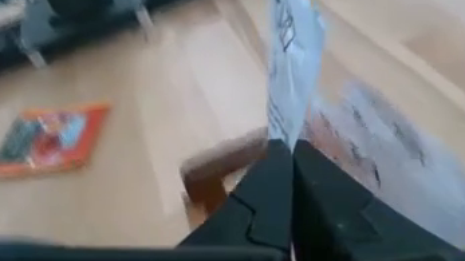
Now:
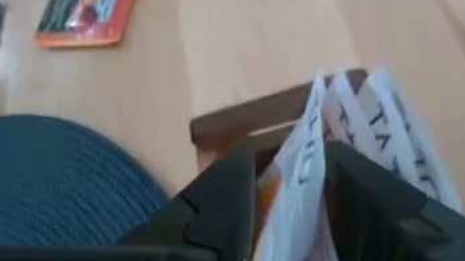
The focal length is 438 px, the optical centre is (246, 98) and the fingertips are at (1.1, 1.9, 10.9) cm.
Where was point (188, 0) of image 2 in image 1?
[153, 125]
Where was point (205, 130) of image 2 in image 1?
[197, 172]
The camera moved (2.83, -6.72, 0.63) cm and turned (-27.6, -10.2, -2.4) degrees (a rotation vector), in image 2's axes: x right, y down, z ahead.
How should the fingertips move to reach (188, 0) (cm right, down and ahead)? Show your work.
Same point in image 1: (153, 125)
Lens distortion: small
Without the rotation = (153, 125) rotated by (27.6, 10.2, 2.4) degrees = (233, -99)
Parallax in y = -99 - 0 = -99 px
Pixels from centre = -99 - 98 = -197 px
Depth = (focal length * move down - pixels from centre * move ahead) / parallax = (438 * (-6.72) - (-197) * 0.63) / (-99) = (-2943.36 - (-124.11)) / (-99) = -2819.25 / (-99) = 28.5 cm
Right of the camera = (x - centre x) * depth / focal length = (188 - 246) * 28.5 / 438 = -3.8 cm
Down from the camera = (y - centre y) * depth / focal length = (0 - 98) * 28.5 / 438 = -6.4 cm
Offset = (right, down, depth) - fingertips = (-3.8, -6.4, 28.5) - (1.1, 1.9, 10.9) = (-4.9, -8.3, 17.6) cm
Between the fingers? no
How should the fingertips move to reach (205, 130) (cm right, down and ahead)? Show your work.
Same point in image 1: (197, 172)
Lens distortion: small
Without the rotation = (197, 172) rotated by (27.6, 10.2, 2.4) degrees = (278, -45)
Parallax in y = -45 - 130 = -175 px
Pixels from centre = -45 - 98 = -143 px
Depth = (focal length * move down - pixels from centre * move ahead) / parallax = (438 * (-6.72) - (-143) * 0.63) / (-175) = (-2943.36 - (-90.09)) / (-175) = -2853.27 / (-175) = 16.3 cm
Right of the camera = (x - centre x) * depth / focal length = (205 - 246) * 16.3 / 438 = -1.5 cm
Down from the camera = (y - centre y) * depth / focal length = (130 - 98) * 16.3 / 438 = 1.2 cm
Offset = (right, down, depth) - fingertips = (-1.5, 1.2, 16.3) - (1.1, 1.9, 10.9) = (-2.6, -0.7, 5.4) cm
Between the fingers? no
